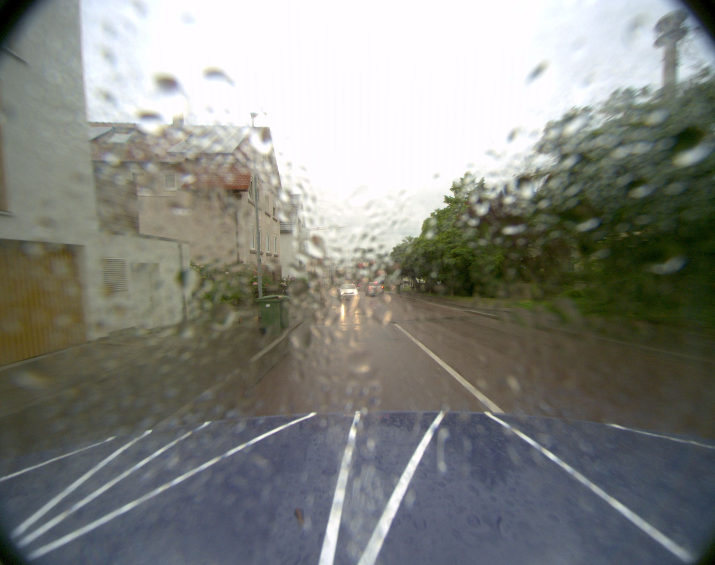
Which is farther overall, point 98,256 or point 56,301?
point 98,256

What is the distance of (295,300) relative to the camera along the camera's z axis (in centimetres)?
1805

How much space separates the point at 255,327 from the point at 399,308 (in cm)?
890

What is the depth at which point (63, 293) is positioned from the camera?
5.46m

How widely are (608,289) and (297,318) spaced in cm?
1355

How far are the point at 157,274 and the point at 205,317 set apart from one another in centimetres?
228

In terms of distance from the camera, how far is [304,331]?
8809mm

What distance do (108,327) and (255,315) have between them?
14.5 feet

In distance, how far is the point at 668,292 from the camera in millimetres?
8388

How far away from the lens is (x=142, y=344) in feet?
21.4

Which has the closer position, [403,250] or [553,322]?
[553,322]

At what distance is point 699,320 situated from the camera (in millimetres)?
5538

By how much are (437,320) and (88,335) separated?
10.7m

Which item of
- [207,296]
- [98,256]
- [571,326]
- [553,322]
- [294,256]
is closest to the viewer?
[98,256]

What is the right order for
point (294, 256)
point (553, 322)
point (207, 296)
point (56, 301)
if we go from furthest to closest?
point (294, 256) > point (207, 296) > point (553, 322) > point (56, 301)

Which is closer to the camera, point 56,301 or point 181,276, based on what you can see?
point 56,301

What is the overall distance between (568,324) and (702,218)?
3.91 m

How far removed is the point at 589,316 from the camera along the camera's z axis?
26.9ft

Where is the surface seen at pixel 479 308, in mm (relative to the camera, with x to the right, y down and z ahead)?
(6306, 1207, 13180)

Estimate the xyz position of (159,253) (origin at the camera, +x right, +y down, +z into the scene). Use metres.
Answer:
(-6.55, -1.04, 8.23)

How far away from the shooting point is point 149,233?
1346 centimetres

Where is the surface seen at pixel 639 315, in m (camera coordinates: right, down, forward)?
(7.48, 0.81, 6.69)

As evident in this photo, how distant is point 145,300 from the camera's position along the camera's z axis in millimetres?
8037
